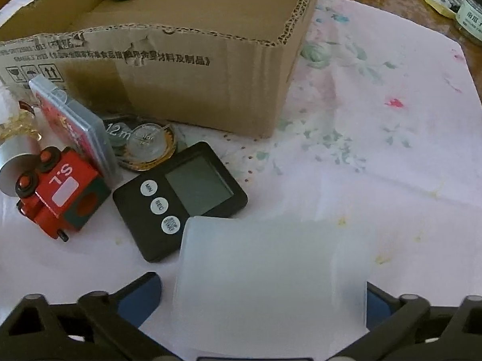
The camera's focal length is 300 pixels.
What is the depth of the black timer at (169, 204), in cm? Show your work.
True span ≈ 6.7 cm
Edge pixels: (129, 230), (226, 169)
Apparent span = √((226 - 129)² + (230 - 169)²) = 115 px
Distance = focal length × true span / apparent span = 300 × 6.7 / 115 = 17.5 cm
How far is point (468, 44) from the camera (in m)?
0.300
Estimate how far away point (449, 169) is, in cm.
20.0
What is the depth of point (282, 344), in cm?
12.0
